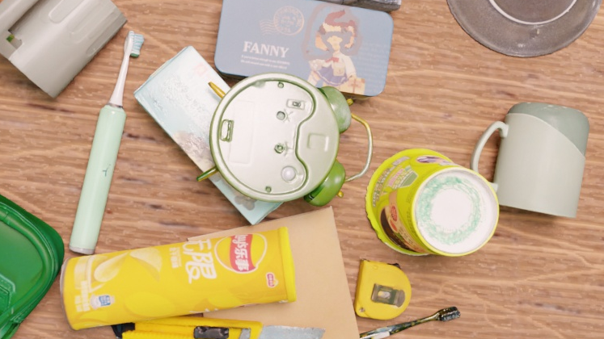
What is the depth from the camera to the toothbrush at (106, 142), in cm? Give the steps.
Edge pixels: (132, 31), (80, 253)
True size parallel to the image plane ≈ 22.5 cm
Size in the image = √((132 - 80)² + (253 - 31)²) = 228 px
Focal length ≈ 740 px
Depth = focal length × true size / size in the image = 740 × 22.5 / 228 = 73.0 cm
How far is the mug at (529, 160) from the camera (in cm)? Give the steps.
Edge pixels: (471, 160), (585, 160)
True size parallel to the image plane ≈ 11.5 cm
Size in the image = 585 - 471 = 114 px
Depth = focal length × true size / size in the image = 740 × 11.5 / 114 = 74.6 cm
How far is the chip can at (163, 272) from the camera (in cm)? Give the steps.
Edge pixels: (62, 295), (294, 264)
True size parallel to the image plane ≈ 22.1 cm
Size in the image = √((294 - 62)² + (295 - 264)²) = 234 px
Depth = focal length × true size / size in the image = 740 × 22.1 / 234 = 69.9 cm
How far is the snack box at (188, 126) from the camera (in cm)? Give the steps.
Edge pixels: (156, 68), (280, 205)
True size parallel to the image plane ≈ 18.0 cm
Size in the image = √((280 - 156)² + (205 - 68)²) = 185 px
Depth = focal length × true size / size in the image = 740 × 18.0 / 185 = 72.0 cm
